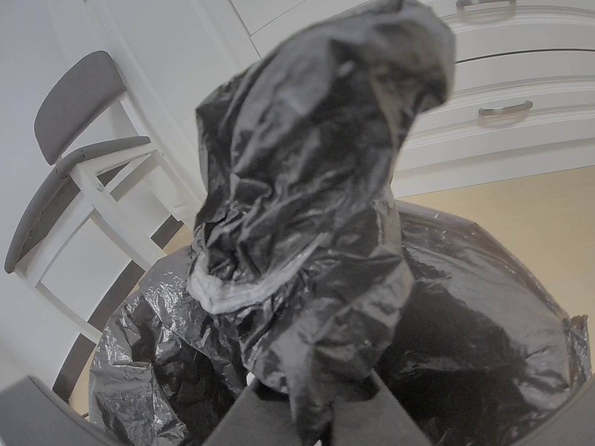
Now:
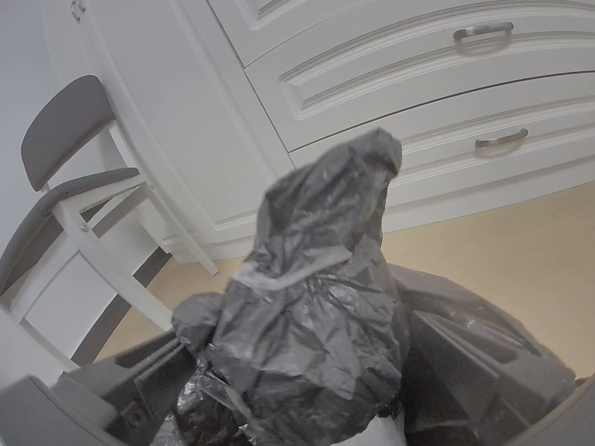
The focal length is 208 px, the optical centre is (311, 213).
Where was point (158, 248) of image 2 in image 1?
[170, 216]
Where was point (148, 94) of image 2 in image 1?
[158, 65]
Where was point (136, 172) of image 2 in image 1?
[148, 140]
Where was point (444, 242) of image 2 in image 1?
[444, 209]
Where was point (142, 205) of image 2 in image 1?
[154, 173]
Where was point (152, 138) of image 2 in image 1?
[163, 107]
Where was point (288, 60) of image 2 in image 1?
[292, 27]
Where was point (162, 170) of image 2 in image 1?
[172, 137]
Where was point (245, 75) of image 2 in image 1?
[252, 42]
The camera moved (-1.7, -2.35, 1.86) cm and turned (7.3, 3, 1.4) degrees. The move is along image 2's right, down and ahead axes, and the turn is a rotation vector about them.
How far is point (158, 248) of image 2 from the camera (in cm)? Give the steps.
Same point in image 1: (170, 216)
Lens distortion: too large to triangulate
Depth by eye ≈ 97.5 cm
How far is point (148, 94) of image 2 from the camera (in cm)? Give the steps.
Same point in image 1: (158, 65)
Lens distortion: too large to triangulate
Depth by eye ≈ 38.9 cm
